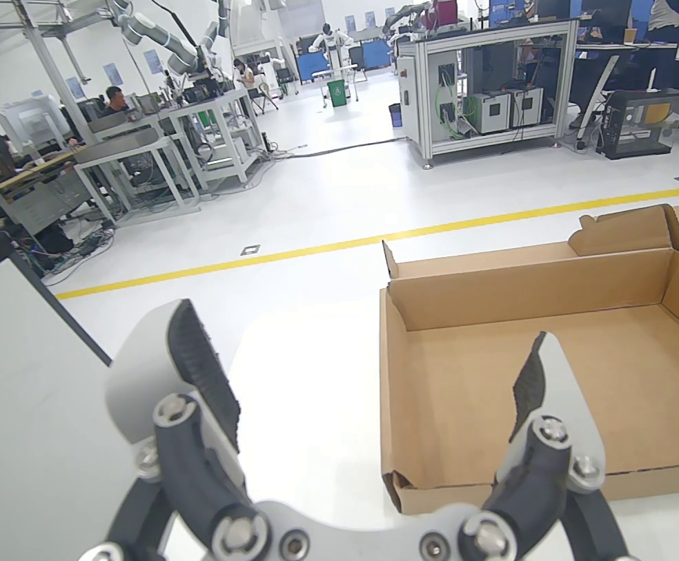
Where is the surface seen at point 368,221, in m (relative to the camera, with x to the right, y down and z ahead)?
(0.214, -0.422, 2.427)

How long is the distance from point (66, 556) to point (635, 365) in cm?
70.4

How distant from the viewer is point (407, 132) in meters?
3.368

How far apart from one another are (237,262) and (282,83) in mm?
5460

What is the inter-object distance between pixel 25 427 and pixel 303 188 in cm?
304.7

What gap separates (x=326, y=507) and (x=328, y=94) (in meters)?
6.850

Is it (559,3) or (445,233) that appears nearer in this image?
(445,233)

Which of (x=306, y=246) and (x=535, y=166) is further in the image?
(x=535, y=166)

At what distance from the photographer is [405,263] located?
631 mm

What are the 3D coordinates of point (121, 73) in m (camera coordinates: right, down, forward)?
(-2.801, -2.647, 4.486)

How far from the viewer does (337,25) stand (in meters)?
5.578

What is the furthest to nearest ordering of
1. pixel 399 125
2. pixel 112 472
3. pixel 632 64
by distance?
pixel 399 125, pixel 632 64, pixel 112 472

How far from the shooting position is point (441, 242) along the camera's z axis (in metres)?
1.991

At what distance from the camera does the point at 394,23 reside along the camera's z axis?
3840 mm

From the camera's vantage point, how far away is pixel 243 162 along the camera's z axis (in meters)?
3.862

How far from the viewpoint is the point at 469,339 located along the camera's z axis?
0.356 metres

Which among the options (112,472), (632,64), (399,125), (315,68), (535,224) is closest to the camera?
(112,472)

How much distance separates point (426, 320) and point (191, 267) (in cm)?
240.1

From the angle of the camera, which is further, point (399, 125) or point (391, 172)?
point (399, 125)

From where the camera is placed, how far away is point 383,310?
0.332 m

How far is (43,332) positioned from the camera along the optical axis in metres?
0.447

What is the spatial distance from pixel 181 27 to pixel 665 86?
436.0 cm

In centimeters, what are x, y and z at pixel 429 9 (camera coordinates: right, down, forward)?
(74.4, -225.4, 281.9)
